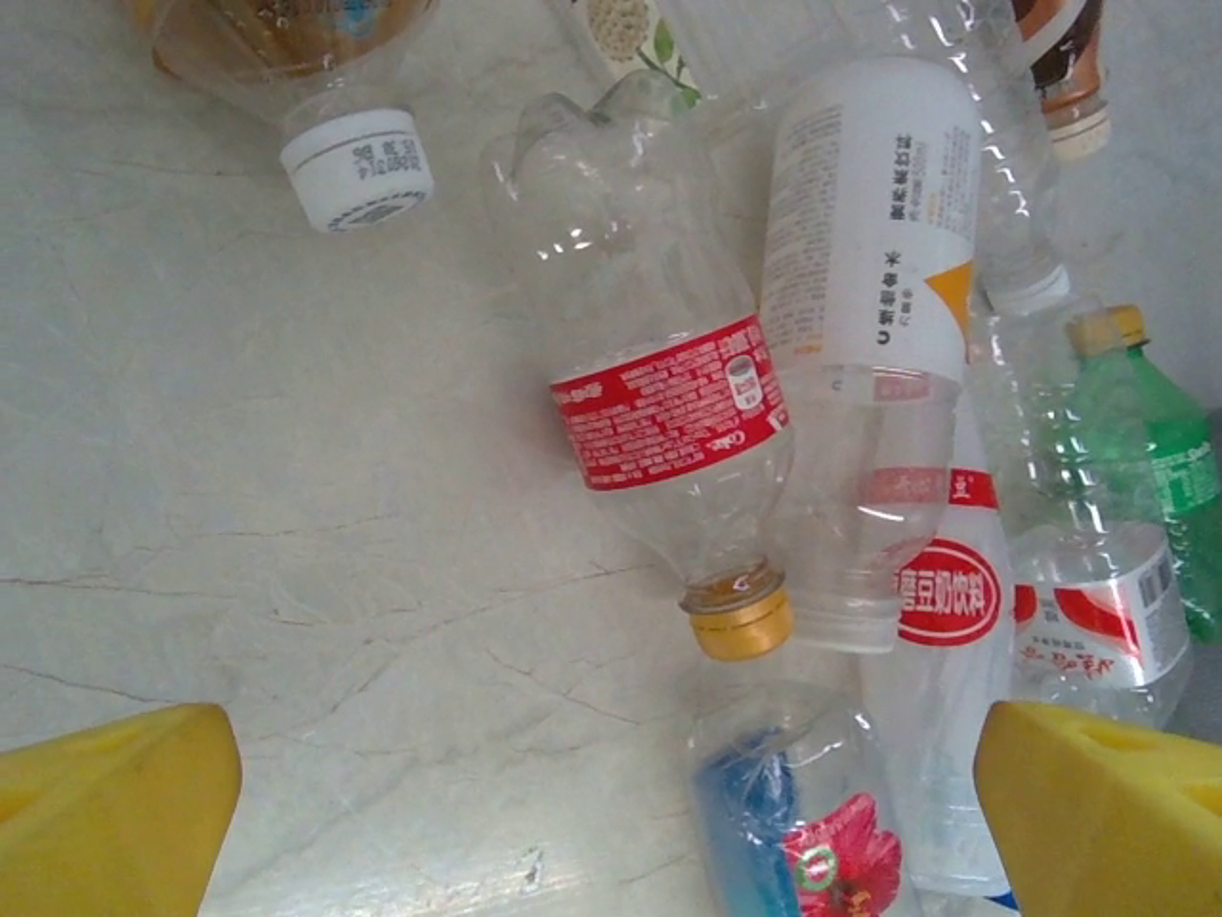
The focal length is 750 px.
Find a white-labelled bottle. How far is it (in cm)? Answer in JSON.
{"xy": [875, 172], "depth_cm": 22.4}
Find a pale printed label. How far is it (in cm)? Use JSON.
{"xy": [1114, 631], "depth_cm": 29.6}
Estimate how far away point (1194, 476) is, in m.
0.327
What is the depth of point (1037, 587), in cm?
31.2
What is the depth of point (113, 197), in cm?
17.3
